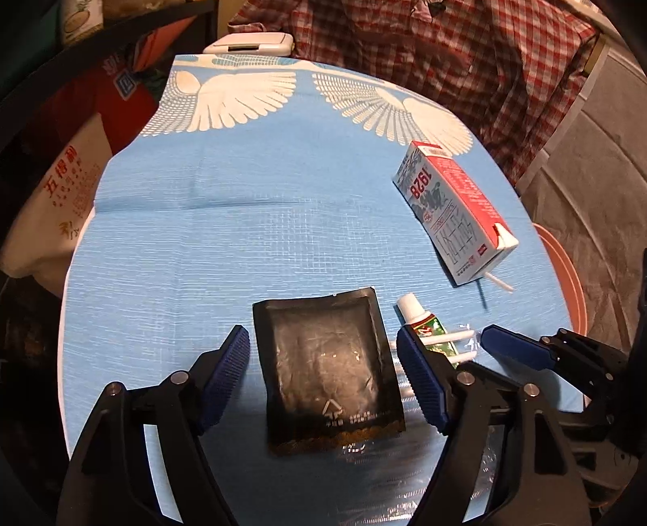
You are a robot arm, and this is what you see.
Find which of pixel <392, 422> and pixel <324, 173> lies farther from the camera.
Pixel <324, 173>.

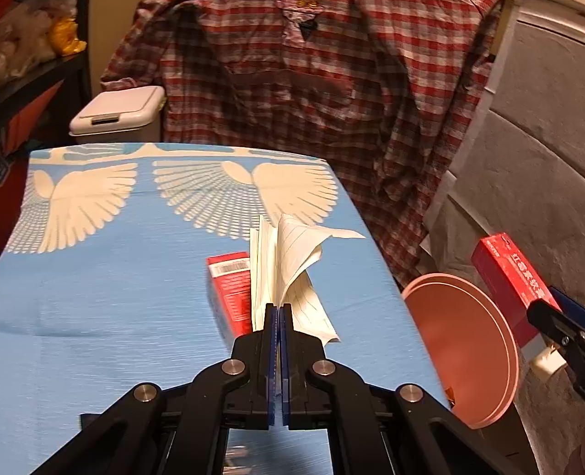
Find which of pixel <329, 48> and pixel <230, 92> lies farther from the camera.
Pixel <230, 92>.

